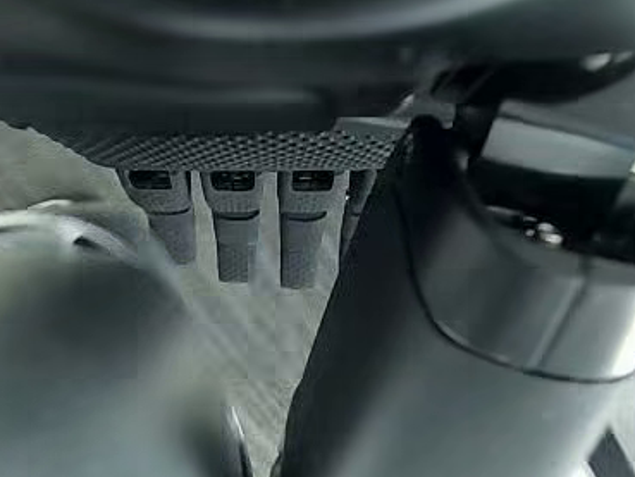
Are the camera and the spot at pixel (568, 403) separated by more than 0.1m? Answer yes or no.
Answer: no
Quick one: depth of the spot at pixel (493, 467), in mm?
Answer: 68mm
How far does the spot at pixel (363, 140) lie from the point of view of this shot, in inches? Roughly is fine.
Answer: 4in
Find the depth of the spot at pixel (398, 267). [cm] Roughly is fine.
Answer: 6cm
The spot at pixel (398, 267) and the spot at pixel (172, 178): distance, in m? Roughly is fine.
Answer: 0.08m
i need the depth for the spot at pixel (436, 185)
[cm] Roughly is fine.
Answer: 6cm
